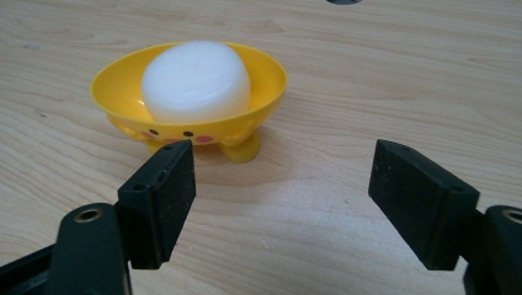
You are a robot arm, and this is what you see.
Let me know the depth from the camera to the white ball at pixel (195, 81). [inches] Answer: 6.0
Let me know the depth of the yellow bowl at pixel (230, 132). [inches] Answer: 6.0
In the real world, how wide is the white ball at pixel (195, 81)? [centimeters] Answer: 6.4
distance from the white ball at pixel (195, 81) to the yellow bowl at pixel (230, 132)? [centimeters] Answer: 3.5
